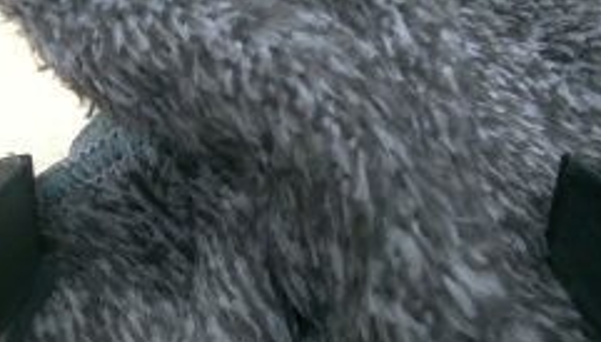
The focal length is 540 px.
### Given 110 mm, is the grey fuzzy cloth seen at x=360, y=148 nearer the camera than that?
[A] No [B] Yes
B

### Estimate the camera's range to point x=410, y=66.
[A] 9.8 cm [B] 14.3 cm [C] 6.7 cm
C

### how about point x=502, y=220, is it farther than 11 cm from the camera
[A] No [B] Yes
A

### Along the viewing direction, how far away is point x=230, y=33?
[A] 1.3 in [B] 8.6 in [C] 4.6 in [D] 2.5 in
D

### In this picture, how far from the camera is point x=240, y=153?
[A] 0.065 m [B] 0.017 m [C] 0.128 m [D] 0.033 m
A

